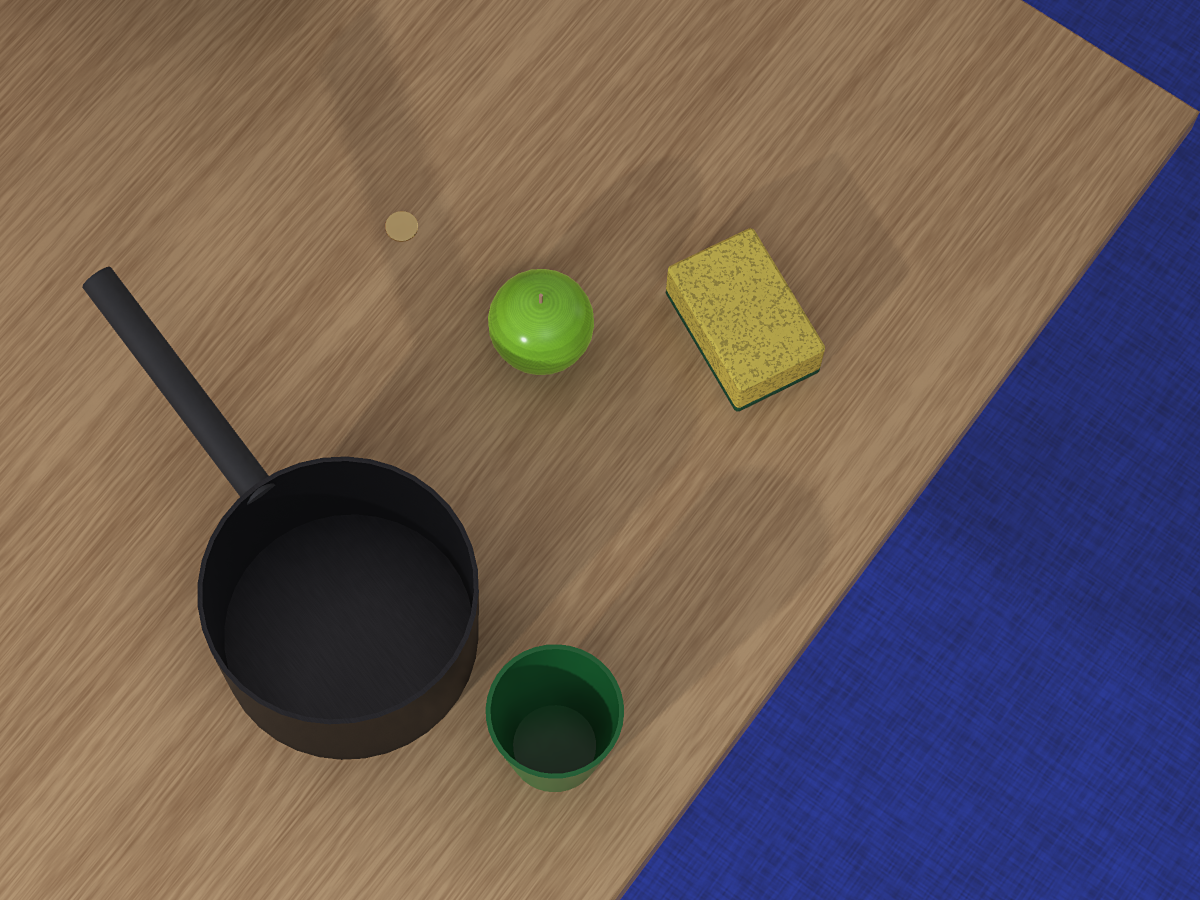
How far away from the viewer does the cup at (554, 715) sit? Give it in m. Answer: Approximately 1.64 meters.
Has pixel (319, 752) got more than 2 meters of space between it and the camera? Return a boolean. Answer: False
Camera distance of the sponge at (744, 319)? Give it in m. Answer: Approximately 1.70 meters.
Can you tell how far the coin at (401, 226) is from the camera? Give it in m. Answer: It's 1.76 meters away.
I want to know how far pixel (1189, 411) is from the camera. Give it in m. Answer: The depth is 2.56 meters.
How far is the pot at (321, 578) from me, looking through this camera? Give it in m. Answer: Roughly 1.67 meters from the viewpoint.
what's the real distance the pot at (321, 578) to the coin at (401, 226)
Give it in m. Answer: My estimate is 0.26 meters.
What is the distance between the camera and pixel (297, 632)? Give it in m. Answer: 1.66 meters.
